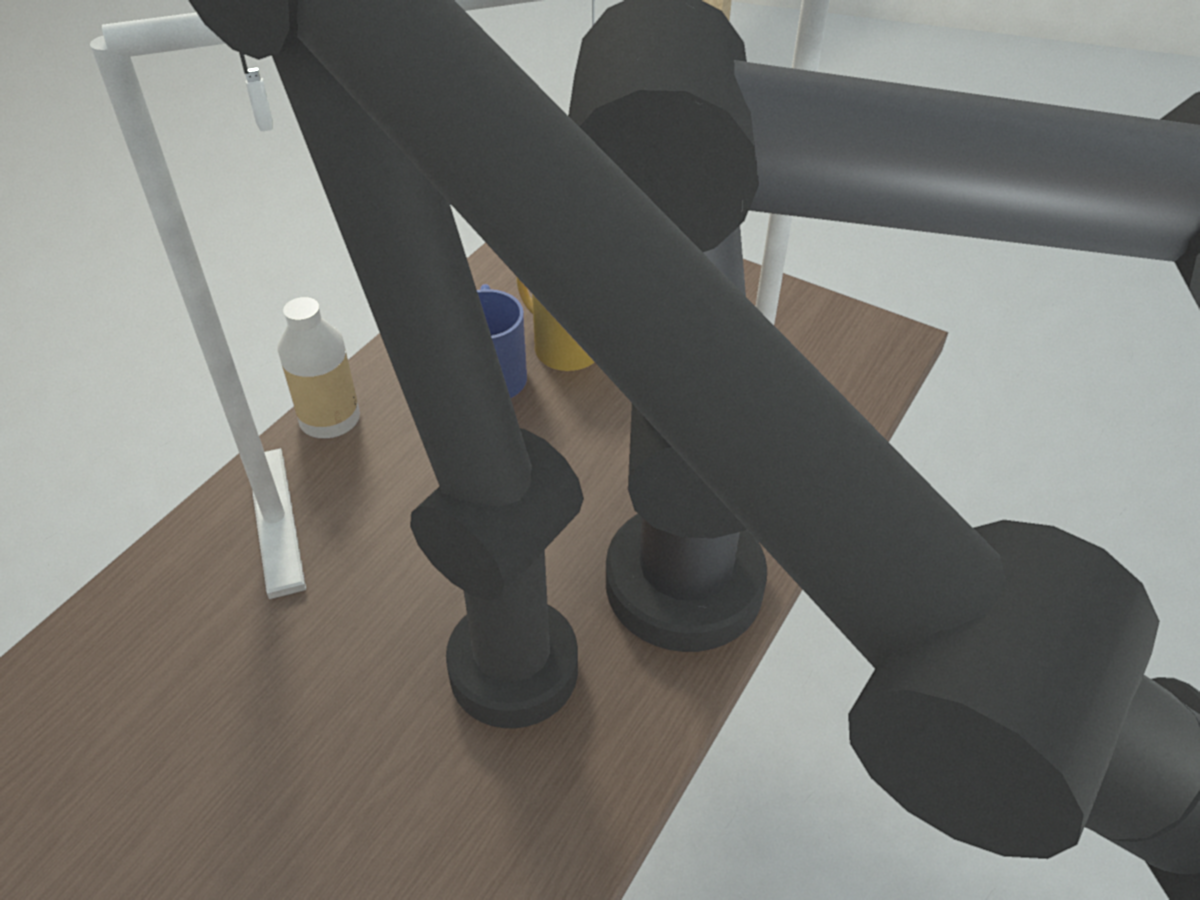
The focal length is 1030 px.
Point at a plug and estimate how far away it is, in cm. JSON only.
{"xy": [259, 100], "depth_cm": 63.3}
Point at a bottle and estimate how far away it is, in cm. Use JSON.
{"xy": [317, 371], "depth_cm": 91.2}
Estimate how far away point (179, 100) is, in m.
2.792
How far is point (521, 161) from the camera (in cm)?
38.2
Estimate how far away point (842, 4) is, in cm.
316.2
